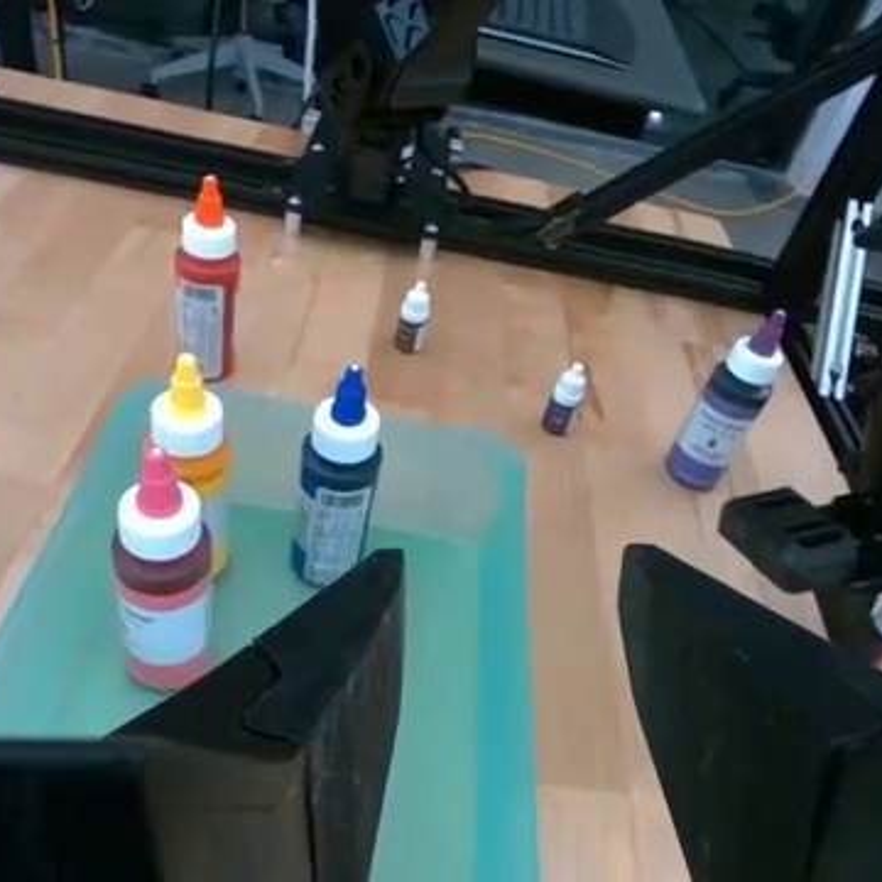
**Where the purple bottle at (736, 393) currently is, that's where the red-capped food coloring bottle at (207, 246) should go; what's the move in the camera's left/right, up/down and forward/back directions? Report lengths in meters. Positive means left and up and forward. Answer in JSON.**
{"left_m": -0.289, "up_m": -0.075, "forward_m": 0.029}

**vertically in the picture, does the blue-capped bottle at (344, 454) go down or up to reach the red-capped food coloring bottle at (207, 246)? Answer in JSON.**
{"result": "up"}

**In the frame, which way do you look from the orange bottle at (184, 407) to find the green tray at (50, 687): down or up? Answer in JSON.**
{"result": "down"}

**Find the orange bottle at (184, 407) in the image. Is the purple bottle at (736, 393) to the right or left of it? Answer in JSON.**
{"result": "right"}

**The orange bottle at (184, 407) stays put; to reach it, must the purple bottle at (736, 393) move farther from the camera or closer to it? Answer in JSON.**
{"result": "closer"}

